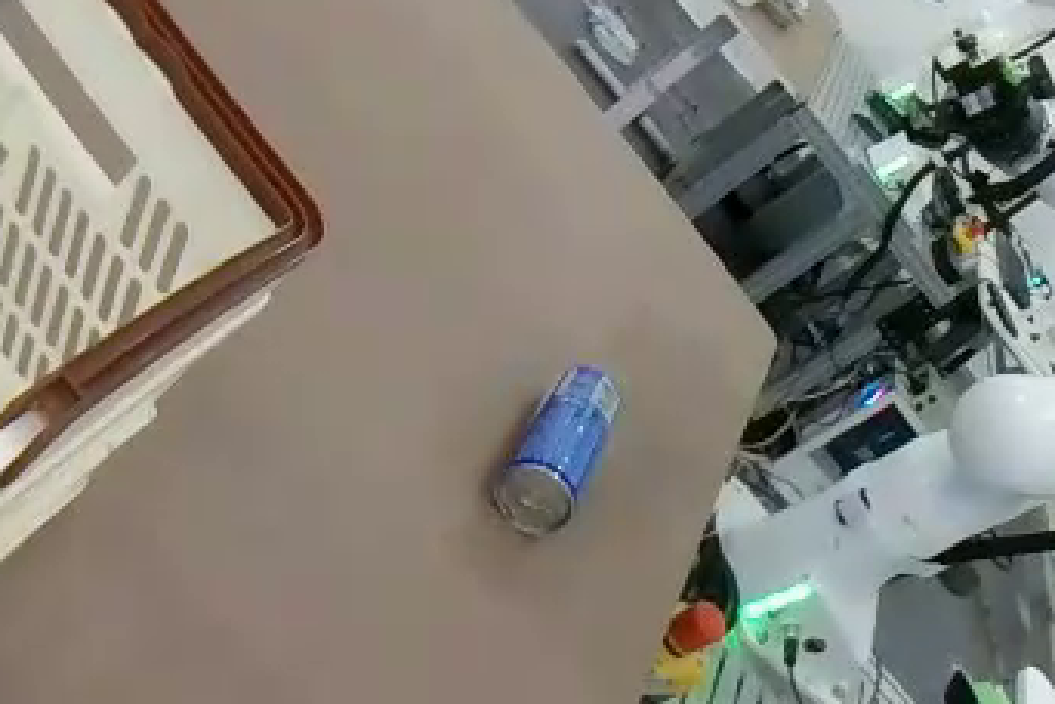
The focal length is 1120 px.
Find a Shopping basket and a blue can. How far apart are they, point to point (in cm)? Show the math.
Shopping basket: pixel (186, 183), depth ≈ 36.7 cm
Blue can: pixel (556, 449), depth ≈ 70.0 cm
Gap across the image ≈ 13.8 cm
Depth gap = 70.0 - 36.7 = 33.3 cm
Straight-line distance = √(gap across the image² + depth gap²) = √(13.8² + 33.3²) = 36.0 cm
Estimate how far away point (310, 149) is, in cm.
72.2
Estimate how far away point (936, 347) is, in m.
3.215
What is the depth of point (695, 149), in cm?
320.3
